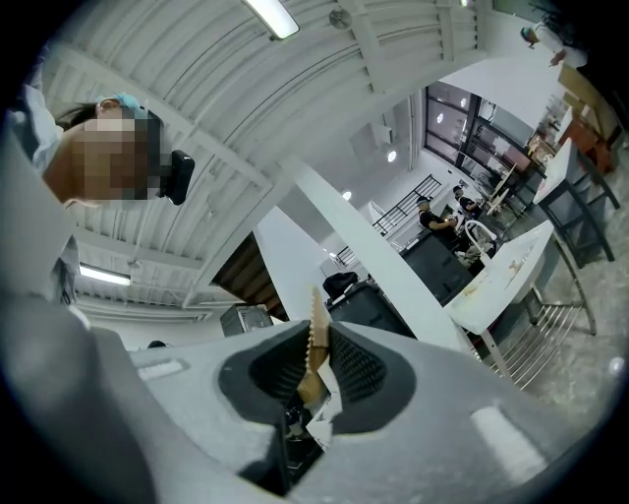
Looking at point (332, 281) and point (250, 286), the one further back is point (250, 286).
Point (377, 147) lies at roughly 530 centimetres from the camera.
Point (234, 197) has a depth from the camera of 172 centimetres.
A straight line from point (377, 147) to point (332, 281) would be 644 centimetres long.
